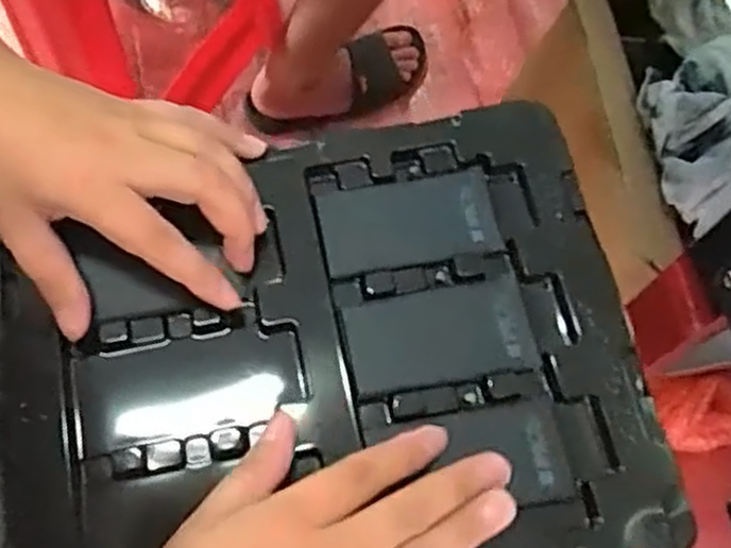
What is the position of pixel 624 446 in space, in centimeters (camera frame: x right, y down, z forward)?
(11.1, 7.4, 35.9)

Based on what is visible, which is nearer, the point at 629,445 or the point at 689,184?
the point at 629,445

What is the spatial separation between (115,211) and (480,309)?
16.8 centimetres

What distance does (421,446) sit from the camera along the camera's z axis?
1.139 feet

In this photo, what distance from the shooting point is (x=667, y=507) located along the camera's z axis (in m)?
0.345

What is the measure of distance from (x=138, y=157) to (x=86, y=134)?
23mm

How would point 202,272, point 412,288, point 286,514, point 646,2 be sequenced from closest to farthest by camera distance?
point 286,514 → point 202,272 → point 412,288 → point 646,2

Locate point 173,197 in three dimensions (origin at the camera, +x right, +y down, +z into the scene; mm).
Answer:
(-82, -33, 347)

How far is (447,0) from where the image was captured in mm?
1154

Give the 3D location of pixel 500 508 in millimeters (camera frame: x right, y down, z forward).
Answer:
(55, 95, 337)

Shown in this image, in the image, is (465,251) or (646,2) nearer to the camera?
(465,251)

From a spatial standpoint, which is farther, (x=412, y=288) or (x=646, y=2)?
(x=646, y=2)

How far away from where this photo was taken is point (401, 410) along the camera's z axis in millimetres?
364

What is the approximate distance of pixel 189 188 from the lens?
346 millimetres

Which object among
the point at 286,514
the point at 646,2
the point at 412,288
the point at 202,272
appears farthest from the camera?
the point at 646,2

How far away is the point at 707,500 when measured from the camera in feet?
2.916

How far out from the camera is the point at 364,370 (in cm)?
37.1

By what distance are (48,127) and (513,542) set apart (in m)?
0.258

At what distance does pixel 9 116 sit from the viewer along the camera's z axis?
0.325 metres

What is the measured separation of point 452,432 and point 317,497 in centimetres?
7.4

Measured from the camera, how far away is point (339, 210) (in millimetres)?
394

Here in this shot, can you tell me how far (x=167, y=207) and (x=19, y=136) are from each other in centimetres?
6.6
